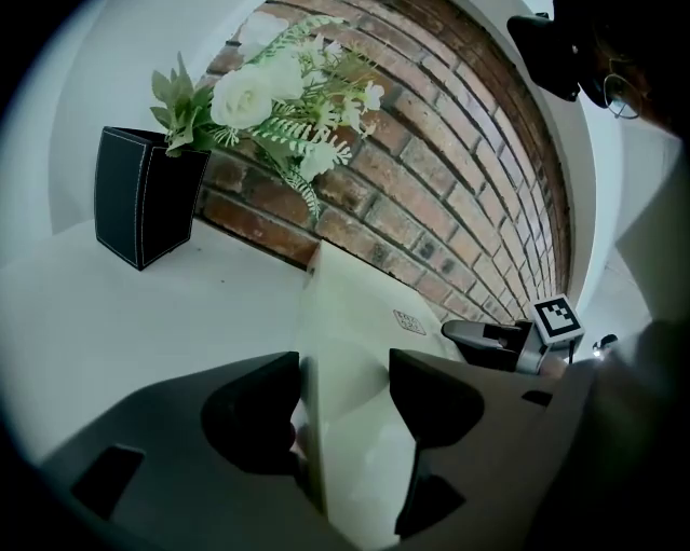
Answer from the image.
Q: Roughly how far is the spot at pixel x=407, y=139 from the spot at pixel x=382, y=401 in the actual scene? Tell me briefly.
A: Best guess: 0.334 m.
Q: From this vantage point, how far off is the spot at pixel x=381, y=175? Tell me briefly.
A: Around 0.235 m.
Q: How much distance separates the camera from the spot at pixel x=477, y=334? Tell me briefly.
A: Close to 0.167 m.
Q: Need depth of the spot at pixel x=442, y=206 from the camera. Tell me briefly.
A: The camera is 0.272 m from the spot at pixel x=442, y=206.
Q: Does the spot at pixel x=407, y=139 appear deeper in the image than the spot at pixel x=464, y=279? Answer yes or no.
A: no
Q: Tell me how far into the scene the spot at pixel x=267, y=236 sits, measured from the camera. Tell me briefly.
A: Somewhere near 0.256 m.
Q: Please verify whether the lens is less than 0.039 m from the spot at pixel x=382, y=401. Answer yes or no.
A: no
